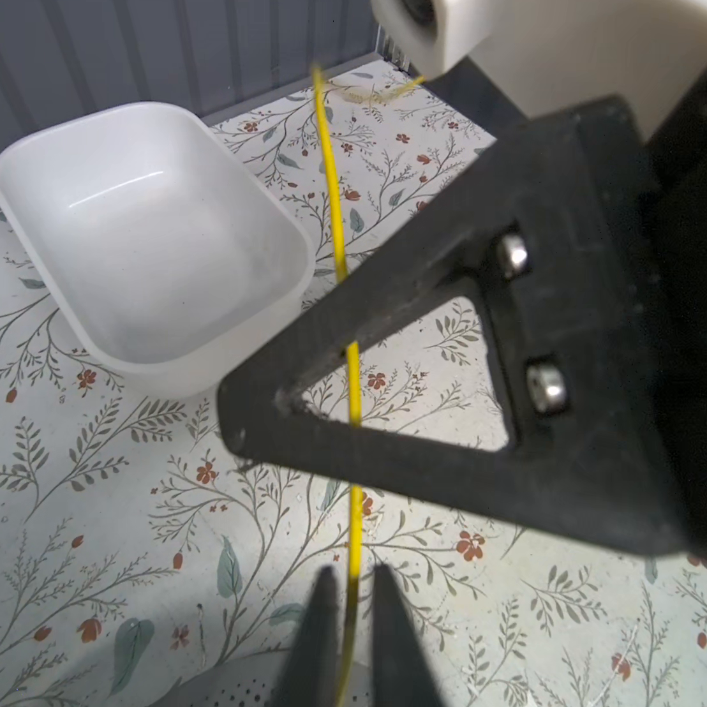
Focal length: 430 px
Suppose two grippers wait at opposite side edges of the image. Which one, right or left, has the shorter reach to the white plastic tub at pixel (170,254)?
left

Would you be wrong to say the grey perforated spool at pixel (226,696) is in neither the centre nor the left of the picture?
yes

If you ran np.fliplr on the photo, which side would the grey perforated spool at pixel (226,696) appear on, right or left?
right

